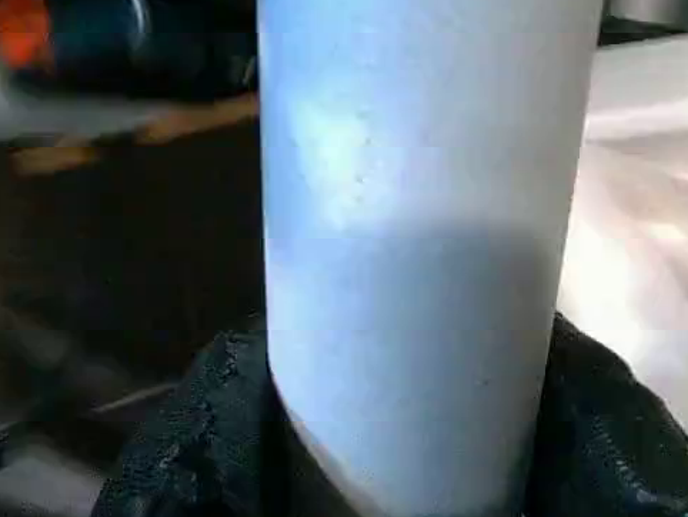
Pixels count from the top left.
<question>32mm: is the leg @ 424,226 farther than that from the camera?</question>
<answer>Yes.</answer>
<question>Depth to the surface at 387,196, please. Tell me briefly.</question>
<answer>I'd estimate 62mm.</answer>
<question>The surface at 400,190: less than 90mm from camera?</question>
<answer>Yes.</answer>
